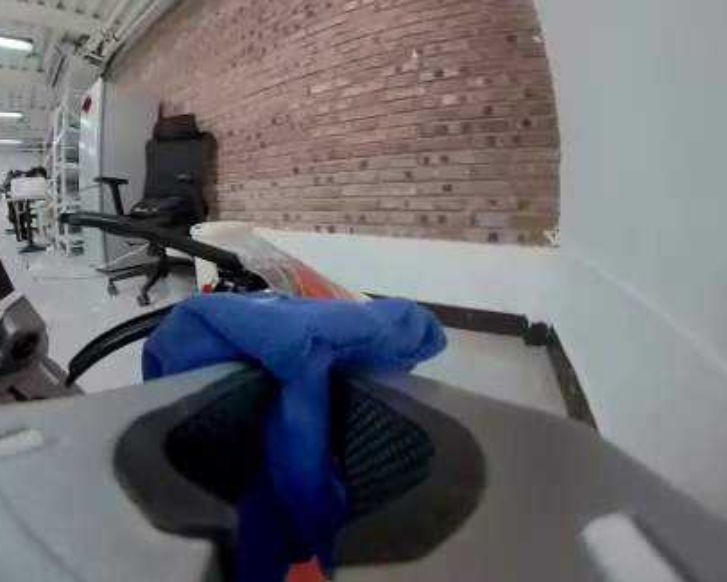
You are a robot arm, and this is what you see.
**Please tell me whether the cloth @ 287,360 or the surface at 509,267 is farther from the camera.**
the surface at 509,267

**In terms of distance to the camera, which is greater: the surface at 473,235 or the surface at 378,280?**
the surface at 378,280

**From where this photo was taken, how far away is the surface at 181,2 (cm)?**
117.7 cm

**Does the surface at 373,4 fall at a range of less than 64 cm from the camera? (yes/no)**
no

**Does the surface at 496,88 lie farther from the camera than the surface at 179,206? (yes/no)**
no

